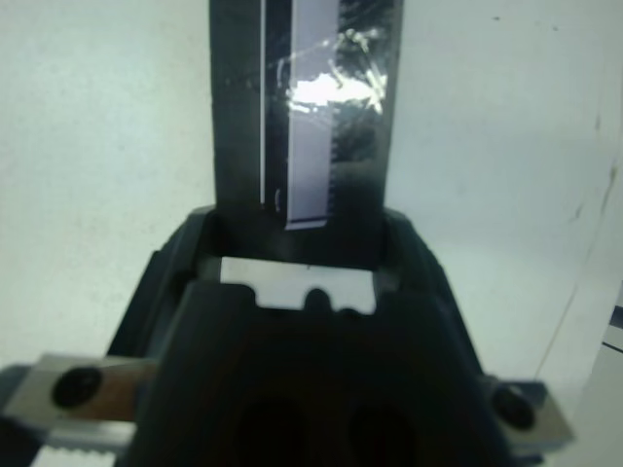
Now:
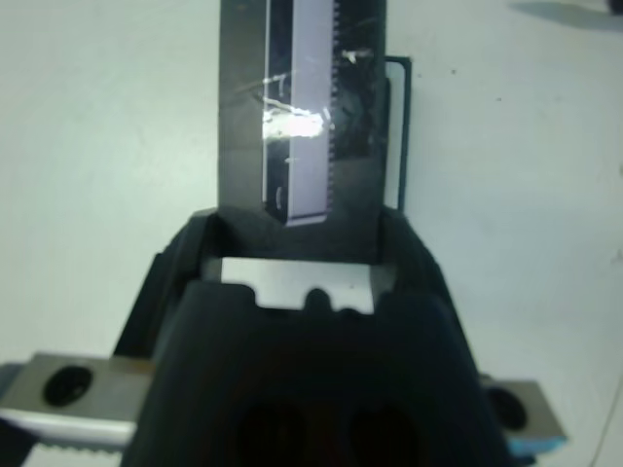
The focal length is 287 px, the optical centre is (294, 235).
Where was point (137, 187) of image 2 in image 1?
out of view
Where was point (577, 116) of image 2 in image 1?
[569, 51]
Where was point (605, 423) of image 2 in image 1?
[538, 368]
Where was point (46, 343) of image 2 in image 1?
out of view
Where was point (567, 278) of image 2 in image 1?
[527, 239]
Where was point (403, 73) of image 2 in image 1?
out of view
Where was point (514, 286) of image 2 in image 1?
[478, 251]
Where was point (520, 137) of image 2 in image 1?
[511, 72]
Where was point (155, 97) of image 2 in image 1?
out of view
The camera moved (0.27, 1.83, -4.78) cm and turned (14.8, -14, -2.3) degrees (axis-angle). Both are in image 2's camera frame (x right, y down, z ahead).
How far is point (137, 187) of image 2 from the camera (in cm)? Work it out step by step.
Same point in image 1: out of view, so can't triangulate
Depth by eye ≈ 17.4 cm
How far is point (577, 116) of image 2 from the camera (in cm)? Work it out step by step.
Same point in image 1: (569, 51)
Lens distortion: too large to triangulate
Depth by eye ≈ 16.3 cm
